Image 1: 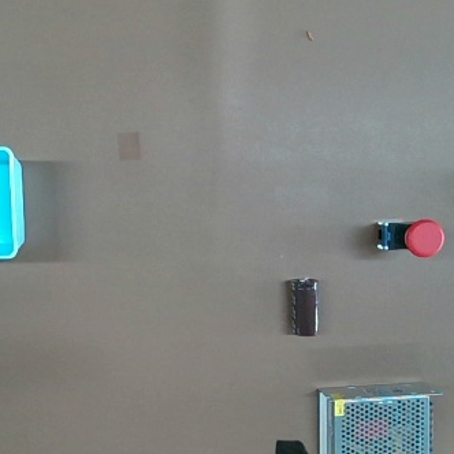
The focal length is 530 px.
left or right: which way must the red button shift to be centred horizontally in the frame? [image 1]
left
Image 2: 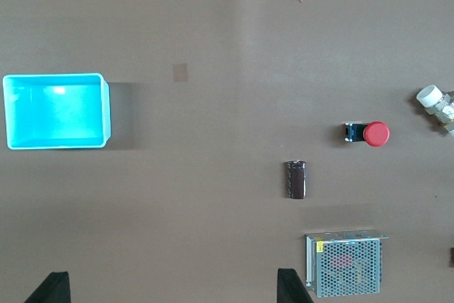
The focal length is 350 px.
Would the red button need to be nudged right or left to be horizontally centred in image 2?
left
